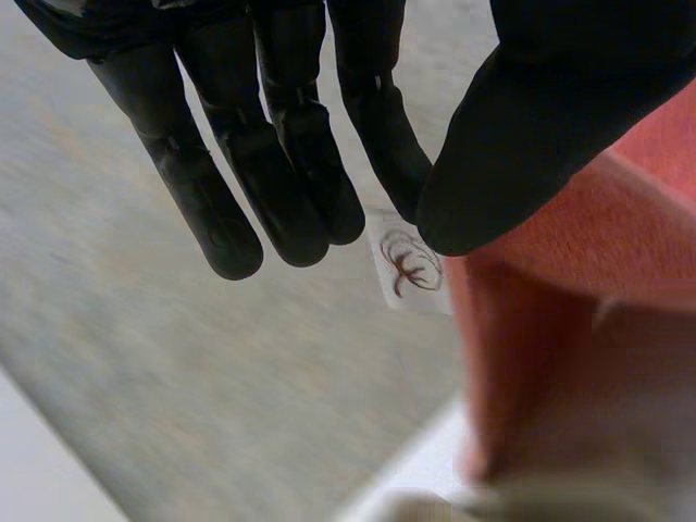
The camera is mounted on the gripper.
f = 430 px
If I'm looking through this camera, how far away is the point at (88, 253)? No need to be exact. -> 52 centimeters.
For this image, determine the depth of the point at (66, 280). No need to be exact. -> 52 centimeters.
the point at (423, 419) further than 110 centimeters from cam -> No.
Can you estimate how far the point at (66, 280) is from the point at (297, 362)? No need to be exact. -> 30 centimeters.
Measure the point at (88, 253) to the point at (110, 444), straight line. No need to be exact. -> 23 centimeters.
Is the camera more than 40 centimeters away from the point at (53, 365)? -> Yes.
